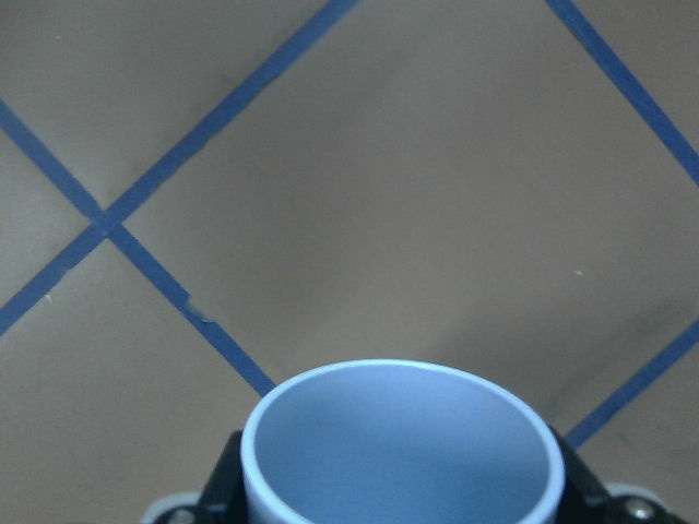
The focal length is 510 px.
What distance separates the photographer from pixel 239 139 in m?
0.25

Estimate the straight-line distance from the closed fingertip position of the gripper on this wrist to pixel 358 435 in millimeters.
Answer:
11

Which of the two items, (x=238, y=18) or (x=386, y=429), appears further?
(x=238, y=18)

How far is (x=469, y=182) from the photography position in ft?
0.83

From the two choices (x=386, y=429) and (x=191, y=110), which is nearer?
(x=386, y=429)

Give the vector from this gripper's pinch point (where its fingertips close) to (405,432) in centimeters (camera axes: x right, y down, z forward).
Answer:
(0.6, -0.3, 0.4)

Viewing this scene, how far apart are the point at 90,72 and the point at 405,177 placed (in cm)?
16.1

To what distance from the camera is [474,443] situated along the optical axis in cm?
15.6

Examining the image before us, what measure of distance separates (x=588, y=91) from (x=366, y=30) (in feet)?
0.37

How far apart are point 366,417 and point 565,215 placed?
6.13 inches

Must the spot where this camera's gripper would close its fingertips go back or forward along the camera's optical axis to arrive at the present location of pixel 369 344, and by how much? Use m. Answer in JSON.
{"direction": "forward", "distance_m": 0.097}

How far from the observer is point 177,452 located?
0.850 ft

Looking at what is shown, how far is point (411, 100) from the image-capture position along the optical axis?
9.79 inches

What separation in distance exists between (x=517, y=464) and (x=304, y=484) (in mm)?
64

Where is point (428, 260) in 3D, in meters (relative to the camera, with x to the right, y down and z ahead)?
(0.039, -0.002, 0.255)

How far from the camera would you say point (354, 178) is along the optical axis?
0.823 feet

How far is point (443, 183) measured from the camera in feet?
0.83

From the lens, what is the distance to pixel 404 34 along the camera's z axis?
246mm

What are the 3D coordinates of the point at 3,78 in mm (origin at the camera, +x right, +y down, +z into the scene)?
(-167, -89, 242)

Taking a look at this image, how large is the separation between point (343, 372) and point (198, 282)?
11.6 centimetres

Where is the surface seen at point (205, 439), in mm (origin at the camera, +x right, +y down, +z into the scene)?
(-74, 90, 259)

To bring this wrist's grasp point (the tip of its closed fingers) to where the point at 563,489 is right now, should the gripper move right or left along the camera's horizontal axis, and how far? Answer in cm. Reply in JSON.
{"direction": "right", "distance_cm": 3.9}

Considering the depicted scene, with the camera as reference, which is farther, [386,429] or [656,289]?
[656,289]

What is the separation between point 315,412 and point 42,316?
0.553 feet

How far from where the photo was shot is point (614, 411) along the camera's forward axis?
10.42 inches
